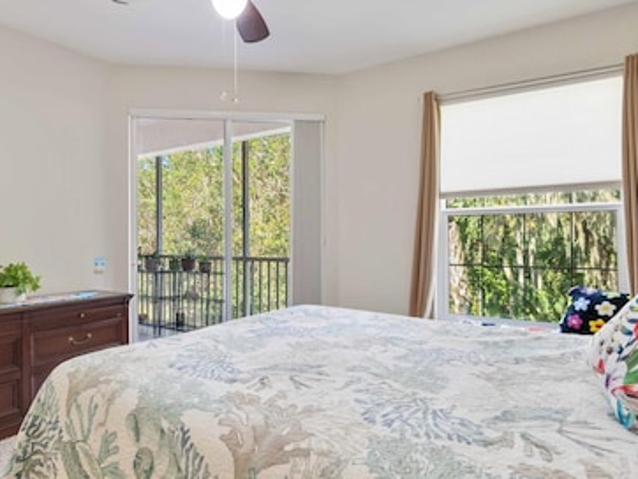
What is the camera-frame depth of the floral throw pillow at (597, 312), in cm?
259.2
